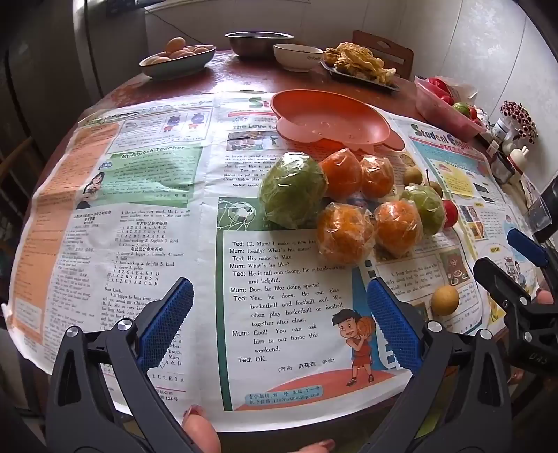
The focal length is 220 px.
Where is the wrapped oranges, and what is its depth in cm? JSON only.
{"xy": [344, 231], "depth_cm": 13.0}
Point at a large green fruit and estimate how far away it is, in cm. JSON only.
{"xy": [293, 190], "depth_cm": 13.9}
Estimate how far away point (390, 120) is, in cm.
29.9
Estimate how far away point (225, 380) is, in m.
0.100
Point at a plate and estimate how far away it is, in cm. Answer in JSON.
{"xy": [331, 118], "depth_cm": 26.6}
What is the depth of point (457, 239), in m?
0.177
